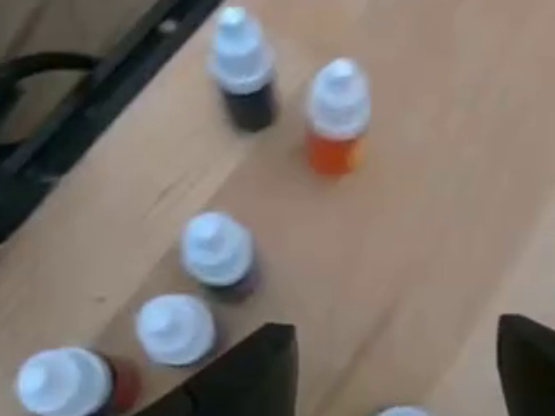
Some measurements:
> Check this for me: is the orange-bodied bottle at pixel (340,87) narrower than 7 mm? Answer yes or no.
no
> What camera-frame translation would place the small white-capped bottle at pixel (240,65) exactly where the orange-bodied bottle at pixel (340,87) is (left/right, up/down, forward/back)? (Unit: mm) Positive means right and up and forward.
[28, -8, -4]
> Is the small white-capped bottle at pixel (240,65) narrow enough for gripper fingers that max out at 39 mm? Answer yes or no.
yes
